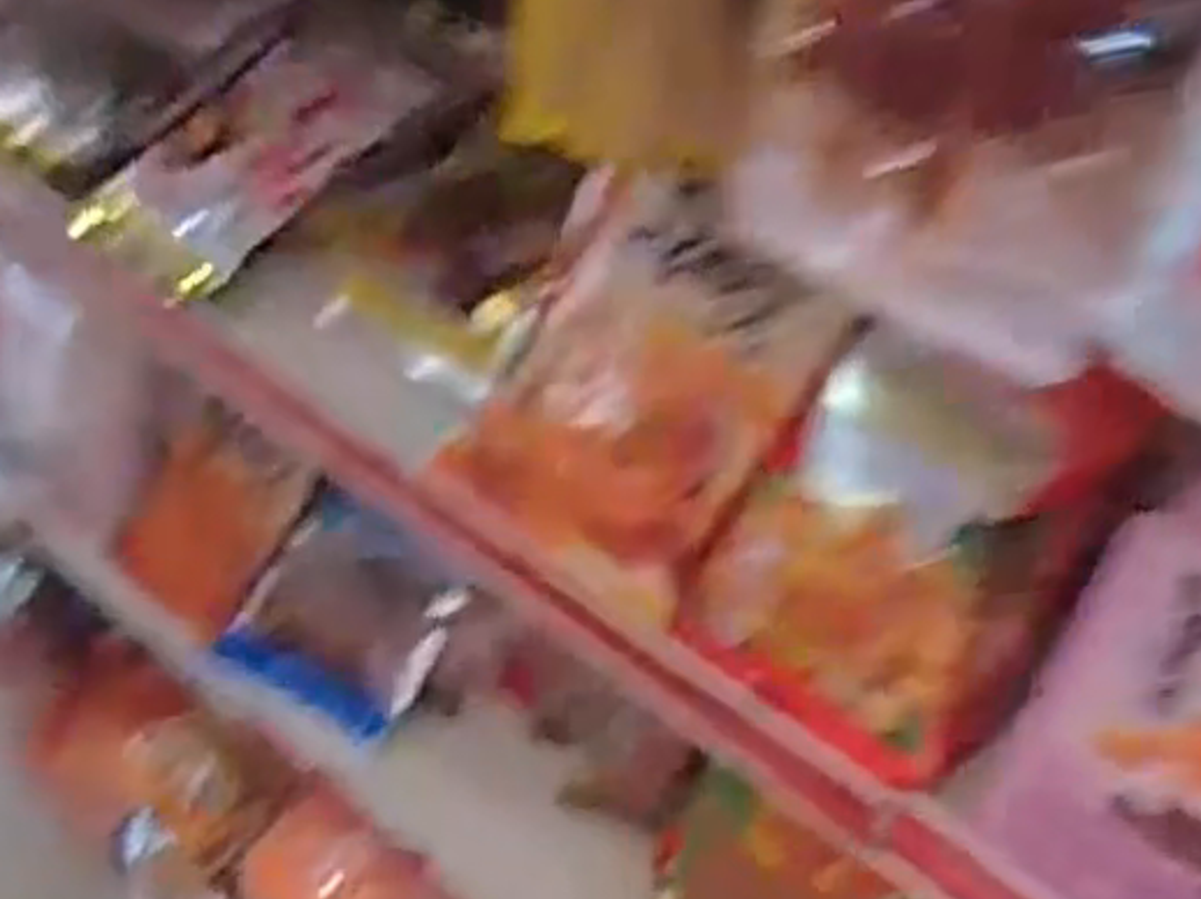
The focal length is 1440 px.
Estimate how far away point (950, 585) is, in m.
0.67
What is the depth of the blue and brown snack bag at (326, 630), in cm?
116.9
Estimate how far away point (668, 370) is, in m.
0.75
